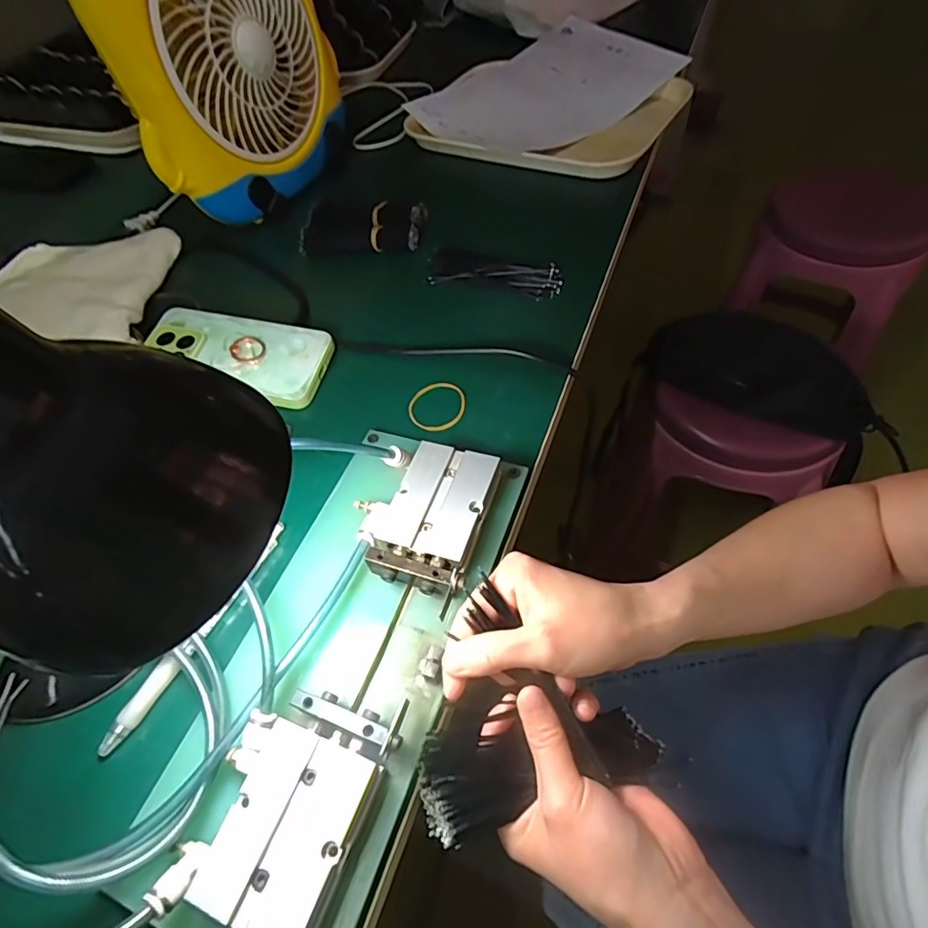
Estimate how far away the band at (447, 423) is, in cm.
40.4
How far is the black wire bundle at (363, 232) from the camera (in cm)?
53.6
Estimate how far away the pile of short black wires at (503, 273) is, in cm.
48.4
